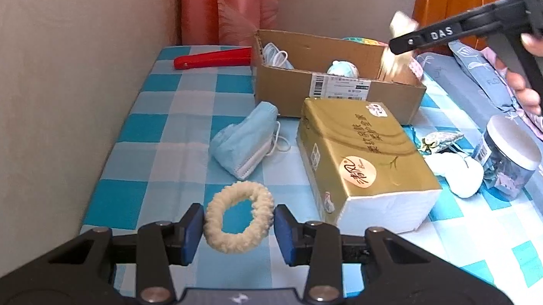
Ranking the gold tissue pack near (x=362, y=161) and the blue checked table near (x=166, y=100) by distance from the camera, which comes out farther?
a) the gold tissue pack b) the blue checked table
b
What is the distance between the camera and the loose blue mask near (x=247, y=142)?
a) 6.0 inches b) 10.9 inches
b
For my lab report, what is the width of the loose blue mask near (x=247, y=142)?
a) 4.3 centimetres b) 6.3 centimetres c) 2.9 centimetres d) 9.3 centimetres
a
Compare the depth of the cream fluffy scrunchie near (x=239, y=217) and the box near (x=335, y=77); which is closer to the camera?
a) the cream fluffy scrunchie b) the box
a
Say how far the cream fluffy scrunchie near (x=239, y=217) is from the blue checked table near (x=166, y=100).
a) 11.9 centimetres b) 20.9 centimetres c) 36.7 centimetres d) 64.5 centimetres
b
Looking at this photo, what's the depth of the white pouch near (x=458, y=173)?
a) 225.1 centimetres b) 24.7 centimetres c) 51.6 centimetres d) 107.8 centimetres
b
